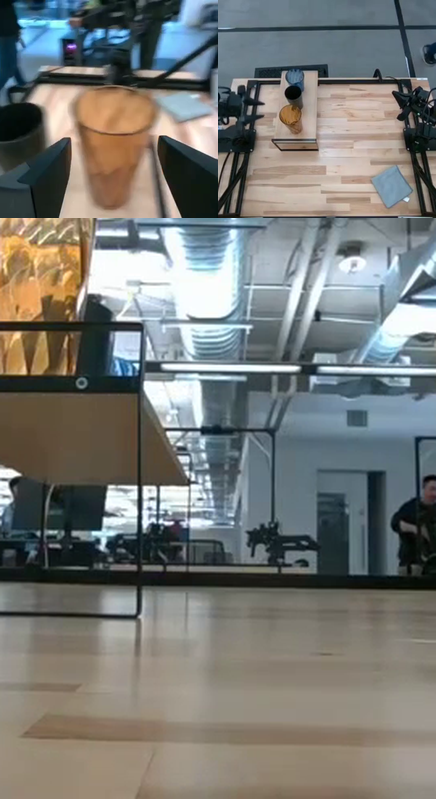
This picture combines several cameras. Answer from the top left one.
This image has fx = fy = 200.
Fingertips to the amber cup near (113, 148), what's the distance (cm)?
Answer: About 11.6 centimeters straight-line.
